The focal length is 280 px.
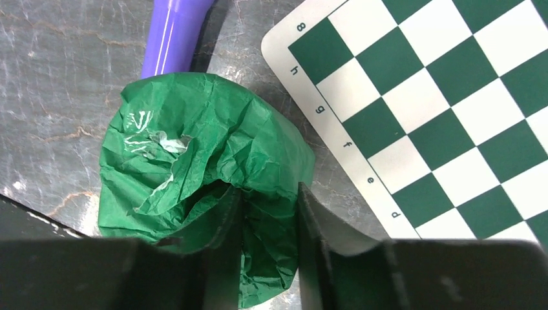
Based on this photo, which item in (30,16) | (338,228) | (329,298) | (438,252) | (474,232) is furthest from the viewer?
(30,16)

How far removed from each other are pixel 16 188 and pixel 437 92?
419 millimetres

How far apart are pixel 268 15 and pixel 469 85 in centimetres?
16.1

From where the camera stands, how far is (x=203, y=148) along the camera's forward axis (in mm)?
125

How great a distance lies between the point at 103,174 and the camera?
5.36 inches

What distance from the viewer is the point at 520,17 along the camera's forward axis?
192mm

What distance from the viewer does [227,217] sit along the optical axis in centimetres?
9.5

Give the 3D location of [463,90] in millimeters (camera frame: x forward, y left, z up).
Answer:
(208, -143, 49)

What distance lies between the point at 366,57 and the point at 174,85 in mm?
151

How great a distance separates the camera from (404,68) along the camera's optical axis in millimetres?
211

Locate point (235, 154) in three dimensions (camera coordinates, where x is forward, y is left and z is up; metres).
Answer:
(0.122, 0.016, 0.001)

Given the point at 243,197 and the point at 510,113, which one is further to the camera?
the point at 510,113

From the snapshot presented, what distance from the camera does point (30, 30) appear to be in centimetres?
25.4

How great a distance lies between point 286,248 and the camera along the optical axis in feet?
0.421

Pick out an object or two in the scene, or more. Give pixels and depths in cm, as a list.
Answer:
- green canister (194, 142): 12.6 cm
- purple tube (174, 32): 19.9 cm
- checkered board (439, 97): 21.1 cm

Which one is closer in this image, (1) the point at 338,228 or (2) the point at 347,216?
(1) the point at 338,228

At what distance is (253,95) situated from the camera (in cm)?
13.0

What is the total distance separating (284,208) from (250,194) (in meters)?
0.017
